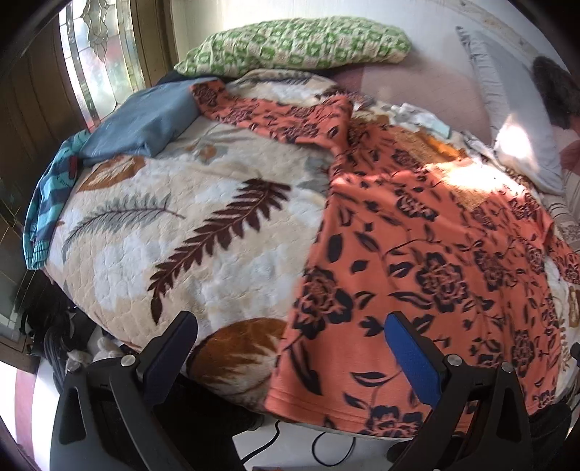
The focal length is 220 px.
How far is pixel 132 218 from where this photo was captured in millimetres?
239

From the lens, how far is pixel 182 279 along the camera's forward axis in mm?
201

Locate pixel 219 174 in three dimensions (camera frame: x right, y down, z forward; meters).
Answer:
(-0.093, -0.100, 0.273)

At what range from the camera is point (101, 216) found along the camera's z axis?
0.789 feet

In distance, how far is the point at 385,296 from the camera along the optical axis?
0.635ft

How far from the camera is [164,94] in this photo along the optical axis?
1.228ft

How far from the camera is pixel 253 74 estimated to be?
0.484 metres

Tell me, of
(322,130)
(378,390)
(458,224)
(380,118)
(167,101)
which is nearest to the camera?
(378,390)

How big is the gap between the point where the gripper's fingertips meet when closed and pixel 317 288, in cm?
6.9

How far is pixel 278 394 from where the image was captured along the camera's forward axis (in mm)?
142

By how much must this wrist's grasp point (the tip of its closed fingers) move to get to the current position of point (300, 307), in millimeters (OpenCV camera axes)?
(9, 14, 50)

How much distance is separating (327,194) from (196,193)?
169 millimetres

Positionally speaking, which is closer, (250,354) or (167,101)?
(250,354)

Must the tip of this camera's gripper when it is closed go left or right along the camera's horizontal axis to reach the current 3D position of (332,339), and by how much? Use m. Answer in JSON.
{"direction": "right", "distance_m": 0.037}

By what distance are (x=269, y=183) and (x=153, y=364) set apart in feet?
0.789

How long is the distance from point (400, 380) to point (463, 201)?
31.7 cm

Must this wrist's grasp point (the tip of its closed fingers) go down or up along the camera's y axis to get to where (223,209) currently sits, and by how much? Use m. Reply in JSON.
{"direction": "up", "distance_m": 0.081}

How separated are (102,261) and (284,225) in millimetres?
238

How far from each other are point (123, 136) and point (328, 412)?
0.507m

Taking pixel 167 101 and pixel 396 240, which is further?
pixel 167 101

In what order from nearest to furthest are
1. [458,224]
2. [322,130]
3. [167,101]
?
[458,224] → [322,130] → [167,101]

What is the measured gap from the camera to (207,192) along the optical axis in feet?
0.858

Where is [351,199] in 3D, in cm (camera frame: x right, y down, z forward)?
(7.3, -6.0, 25.3)

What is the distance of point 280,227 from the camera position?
24.0cm

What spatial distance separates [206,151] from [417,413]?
0.441 meters

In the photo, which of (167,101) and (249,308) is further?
(167,101)

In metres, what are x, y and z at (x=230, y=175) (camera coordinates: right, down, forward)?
(-0.077, -0.096, 0.271)
